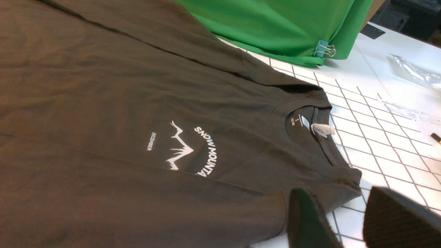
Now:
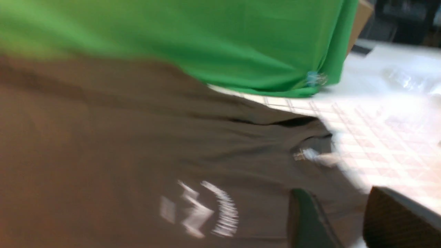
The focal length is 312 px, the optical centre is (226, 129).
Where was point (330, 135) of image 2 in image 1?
[330, 107]
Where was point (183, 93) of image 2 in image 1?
[186, 36]
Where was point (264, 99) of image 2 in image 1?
[269, 60]
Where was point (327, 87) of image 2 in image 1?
[333, 61]
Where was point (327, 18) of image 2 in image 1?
out of view
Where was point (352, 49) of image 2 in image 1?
[364, 28]
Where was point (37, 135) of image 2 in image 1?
[25, 47]
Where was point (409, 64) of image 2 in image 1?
[416, 57]
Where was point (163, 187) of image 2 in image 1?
[153, 124]
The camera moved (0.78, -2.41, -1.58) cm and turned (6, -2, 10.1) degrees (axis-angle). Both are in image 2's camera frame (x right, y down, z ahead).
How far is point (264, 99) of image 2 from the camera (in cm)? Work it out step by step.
Same point in image 1: (269, 60)
Lens distortion: small
Corrected for the turn = (269, 60) rotated by (-6, 2, -10.1) degrees = (269, 86)
Disparity in y = 86 - 99 = -13 px
Pixels from centre = 86 - 129 = -43 px
Depth = (focal length * move down - pixels from centre * move ahead) / disparity = (312 * (-2.41) - (-43) * (-1.58)) / (-13) = (-751.92 - 67.94) / (-13) = -819.86 / (-13) = 63.1 cm
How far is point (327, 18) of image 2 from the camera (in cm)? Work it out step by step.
Same point in image 1: out of view, so can't triangulate
Depth ≈ 60.8 cm
